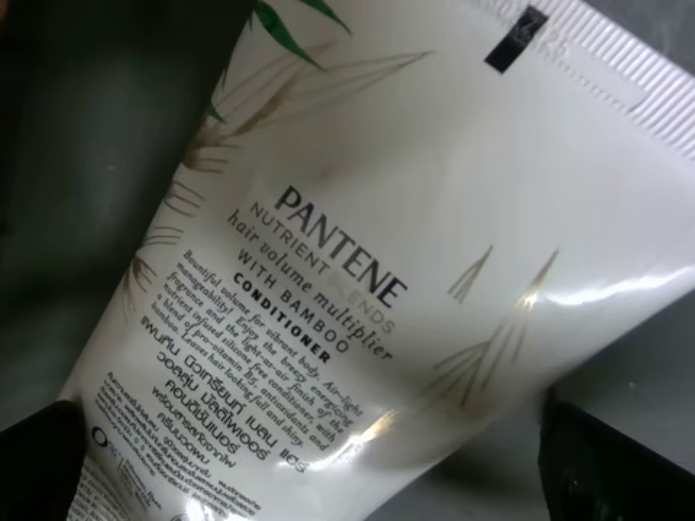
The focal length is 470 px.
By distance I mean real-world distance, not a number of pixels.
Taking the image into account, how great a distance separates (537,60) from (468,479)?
9.6 centimetres

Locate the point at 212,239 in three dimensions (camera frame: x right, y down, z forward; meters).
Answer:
(-0.022, -0.003, 0.075)

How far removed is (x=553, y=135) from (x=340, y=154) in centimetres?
3.1

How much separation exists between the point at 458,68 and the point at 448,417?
56mm

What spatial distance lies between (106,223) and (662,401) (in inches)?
4.79

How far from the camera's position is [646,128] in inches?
2.80

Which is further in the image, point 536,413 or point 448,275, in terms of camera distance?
point 536,413

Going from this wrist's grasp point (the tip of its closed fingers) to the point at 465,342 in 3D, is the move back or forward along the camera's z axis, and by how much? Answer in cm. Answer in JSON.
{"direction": "back", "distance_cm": 1.8}

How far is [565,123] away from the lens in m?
0.071

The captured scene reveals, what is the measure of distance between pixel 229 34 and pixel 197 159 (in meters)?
0.023

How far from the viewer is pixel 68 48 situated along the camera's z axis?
0.076m

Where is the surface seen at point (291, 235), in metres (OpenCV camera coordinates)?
(-0.009, -0.004, 0.073)

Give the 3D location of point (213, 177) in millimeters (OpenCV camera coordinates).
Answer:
(-22, -13, 74)

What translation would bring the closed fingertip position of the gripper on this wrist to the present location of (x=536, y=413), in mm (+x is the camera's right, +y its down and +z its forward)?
(50, -1, 11)

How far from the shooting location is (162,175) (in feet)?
0.300

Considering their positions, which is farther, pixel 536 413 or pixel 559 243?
pixel 536 413

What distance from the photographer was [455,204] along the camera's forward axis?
72 millimetres

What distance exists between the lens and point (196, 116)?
0.282ft

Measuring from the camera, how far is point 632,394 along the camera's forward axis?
10.2 centimetres

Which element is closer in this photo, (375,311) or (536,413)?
(375,311)

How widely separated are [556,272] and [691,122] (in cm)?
2.8

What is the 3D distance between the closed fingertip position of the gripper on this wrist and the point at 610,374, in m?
0.064

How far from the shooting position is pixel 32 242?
94mm

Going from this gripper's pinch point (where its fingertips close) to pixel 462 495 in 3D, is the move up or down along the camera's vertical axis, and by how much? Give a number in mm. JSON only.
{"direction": "down", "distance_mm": 25}

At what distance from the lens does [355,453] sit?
0.270ft
